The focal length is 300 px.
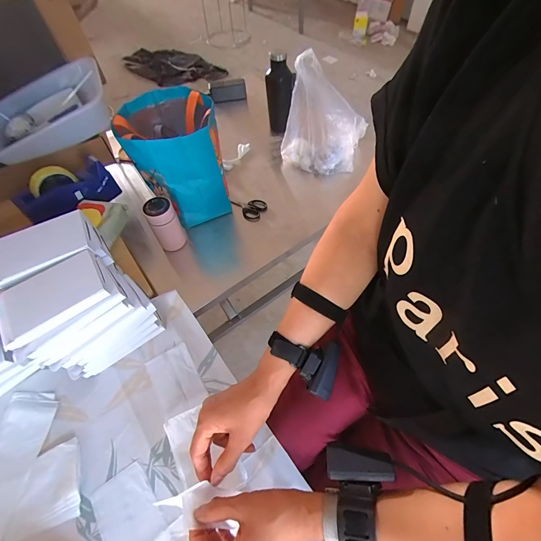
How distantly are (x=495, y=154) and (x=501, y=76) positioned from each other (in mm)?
44

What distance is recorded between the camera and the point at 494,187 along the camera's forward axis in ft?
0.630

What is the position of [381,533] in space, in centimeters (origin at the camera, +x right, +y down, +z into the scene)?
(10.4, 24.6, 28.2)

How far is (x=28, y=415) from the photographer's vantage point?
50.9 cm

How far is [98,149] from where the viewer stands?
33.07 inches

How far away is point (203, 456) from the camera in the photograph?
363 mm

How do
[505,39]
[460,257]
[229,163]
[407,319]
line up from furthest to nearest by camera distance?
[229,163] → [407,319] → [460,257] → [505,39]

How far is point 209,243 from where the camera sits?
2.585ft

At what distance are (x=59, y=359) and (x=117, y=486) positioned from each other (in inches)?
8.20

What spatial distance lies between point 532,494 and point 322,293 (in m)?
0.263

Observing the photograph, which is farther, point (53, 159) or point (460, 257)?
point (53, 159)

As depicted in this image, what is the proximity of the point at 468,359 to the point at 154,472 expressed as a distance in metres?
0.457

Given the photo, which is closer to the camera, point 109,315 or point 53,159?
point 109,315

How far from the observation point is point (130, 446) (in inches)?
18.83

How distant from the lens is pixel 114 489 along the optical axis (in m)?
0.448

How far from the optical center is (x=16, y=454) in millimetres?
475

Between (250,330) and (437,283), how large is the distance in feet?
2.961

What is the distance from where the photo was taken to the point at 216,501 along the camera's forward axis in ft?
1.114

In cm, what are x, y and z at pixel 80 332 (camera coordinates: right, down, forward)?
(-27.8, 9.1, 44.3)

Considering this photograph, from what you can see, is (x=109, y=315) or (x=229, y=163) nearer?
(x=109, y=315)

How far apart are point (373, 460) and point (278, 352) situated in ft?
0.489

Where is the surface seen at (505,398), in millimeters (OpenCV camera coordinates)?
(172, 93, 221)

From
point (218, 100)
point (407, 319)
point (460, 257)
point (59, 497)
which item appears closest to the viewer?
point (460, 257)
